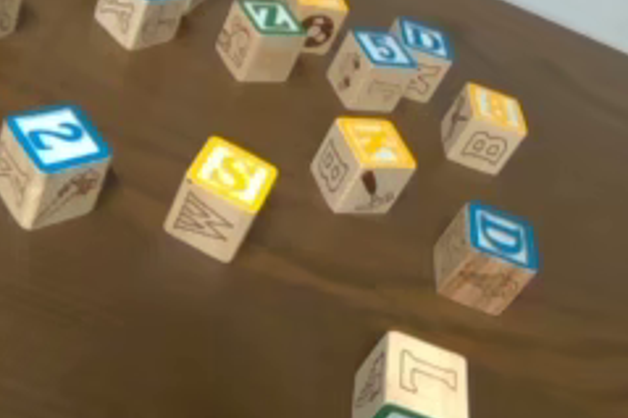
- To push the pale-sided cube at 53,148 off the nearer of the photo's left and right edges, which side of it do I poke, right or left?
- Right.
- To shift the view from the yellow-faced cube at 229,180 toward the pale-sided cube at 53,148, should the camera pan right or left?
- Left.
